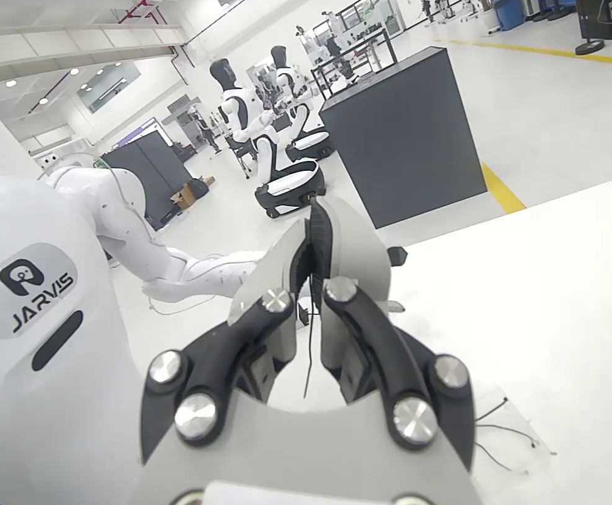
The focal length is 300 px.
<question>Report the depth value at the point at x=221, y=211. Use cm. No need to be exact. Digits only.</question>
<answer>384</answer>
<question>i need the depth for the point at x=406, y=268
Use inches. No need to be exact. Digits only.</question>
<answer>28</answer>
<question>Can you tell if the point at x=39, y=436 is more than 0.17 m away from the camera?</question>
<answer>yes</answer>
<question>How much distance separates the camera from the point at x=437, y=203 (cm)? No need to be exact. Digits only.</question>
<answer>198</answer>
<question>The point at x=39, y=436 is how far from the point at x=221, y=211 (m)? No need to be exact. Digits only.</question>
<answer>3.70</answer>
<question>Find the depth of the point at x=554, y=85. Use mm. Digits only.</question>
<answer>2345</answer>
